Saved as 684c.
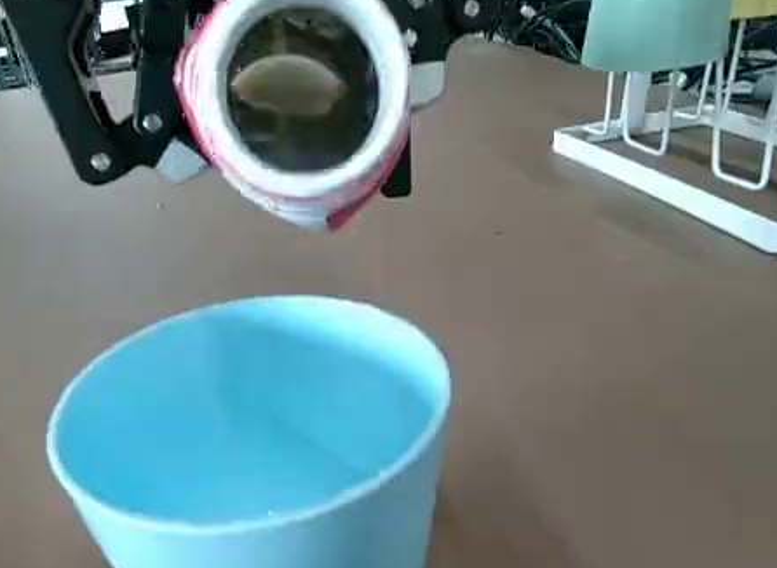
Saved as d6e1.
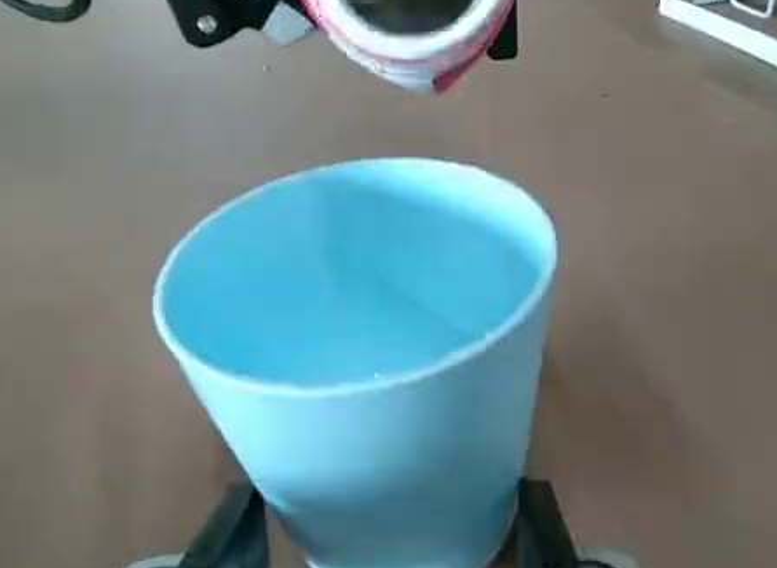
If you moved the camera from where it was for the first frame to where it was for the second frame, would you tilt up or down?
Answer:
down
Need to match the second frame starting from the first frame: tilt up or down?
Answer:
down
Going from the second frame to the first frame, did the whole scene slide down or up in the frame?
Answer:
down
